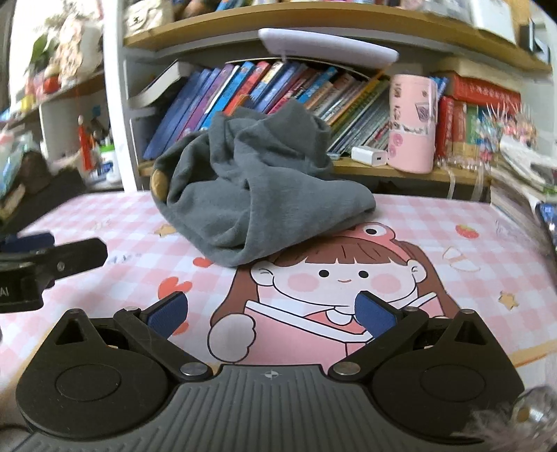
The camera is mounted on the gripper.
camera-nearest of the surface at [243, 405] and the surface at [370, 264]: The surface at [243, 405].
nearer the camera, the surface at [80, 183] or the surface at [142, 232]: The surface at [142, 232].
the surface at [426, 258] depth from viewpoint: 0.24 m.
the surface at [400, 312] depth from viewpoint: 0.09 m.
camera range to the surface at [102, 191]: 0.60 m.
estimated 3D distance, the surface at [400, 312] to the surface at [426, 258]: 0.19 m.
distance the surface at [243, 405] to the surface at [102, 191]: 0.73 m.
